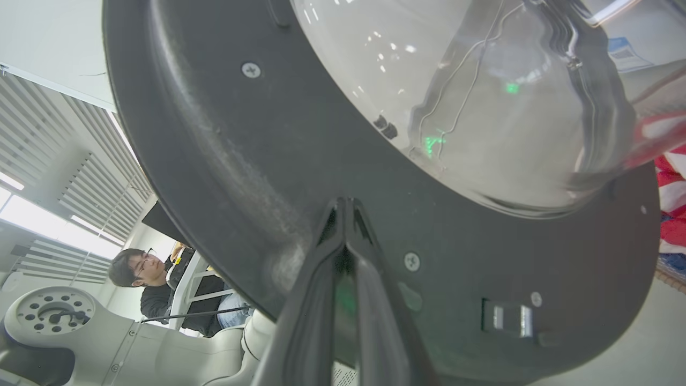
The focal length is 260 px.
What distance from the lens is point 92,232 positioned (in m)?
3.255

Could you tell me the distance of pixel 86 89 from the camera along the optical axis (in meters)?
0.876

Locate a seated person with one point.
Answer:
(161,284)

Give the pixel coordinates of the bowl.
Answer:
(482,107)

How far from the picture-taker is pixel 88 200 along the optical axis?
3.228m
